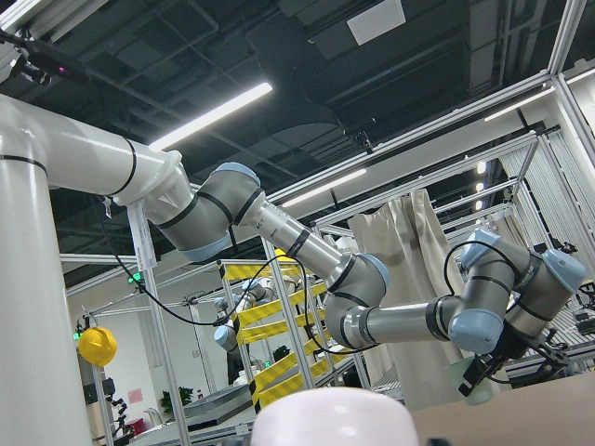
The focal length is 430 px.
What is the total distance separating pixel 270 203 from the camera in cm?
111.3

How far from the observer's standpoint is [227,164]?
1.110 meters

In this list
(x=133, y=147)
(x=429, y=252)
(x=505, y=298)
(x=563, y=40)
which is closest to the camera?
(x=505, y=298)

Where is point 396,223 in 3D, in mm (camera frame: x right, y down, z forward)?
(479, 9, 2107)

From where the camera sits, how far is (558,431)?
959 millimetres

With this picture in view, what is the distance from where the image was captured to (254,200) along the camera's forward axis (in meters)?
1.066

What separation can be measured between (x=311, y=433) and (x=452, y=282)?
78.21 inches

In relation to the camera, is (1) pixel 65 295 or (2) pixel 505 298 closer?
(1) pixel 65 295

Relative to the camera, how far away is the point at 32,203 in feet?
1.968

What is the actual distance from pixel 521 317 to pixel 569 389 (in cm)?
63.5

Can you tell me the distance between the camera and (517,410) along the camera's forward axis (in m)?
1.175

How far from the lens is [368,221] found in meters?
2.225

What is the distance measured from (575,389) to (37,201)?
137.1 centimetres

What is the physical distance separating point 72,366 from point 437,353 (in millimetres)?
1717

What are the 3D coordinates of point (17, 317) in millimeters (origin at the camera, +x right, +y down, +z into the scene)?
(-349, 119, 531)

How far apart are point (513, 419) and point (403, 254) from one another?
1035mm

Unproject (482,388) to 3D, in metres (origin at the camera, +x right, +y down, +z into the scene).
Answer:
(0.358, 0.327, 0.838)

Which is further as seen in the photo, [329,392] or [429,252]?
[429,252]

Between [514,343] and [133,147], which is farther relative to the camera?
[133,147]

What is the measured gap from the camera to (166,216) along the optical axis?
0.927 metres

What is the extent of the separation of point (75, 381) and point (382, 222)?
179.7 centimetres

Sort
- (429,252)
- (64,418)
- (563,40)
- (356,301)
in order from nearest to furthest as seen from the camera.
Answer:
1. (64,418)
2. (356,301)
3. (563,40)
4. (429,252)

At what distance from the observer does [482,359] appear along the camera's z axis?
80.8 centimetres
